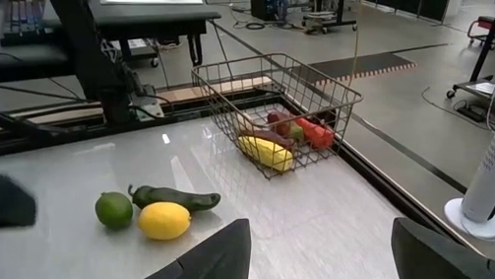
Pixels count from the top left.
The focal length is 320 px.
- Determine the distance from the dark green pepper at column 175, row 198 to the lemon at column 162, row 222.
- Roughly 5.2 centimeters
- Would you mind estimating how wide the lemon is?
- Roughly 7.0 centimeters
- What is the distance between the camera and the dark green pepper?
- Roughly 46.7 centimeters
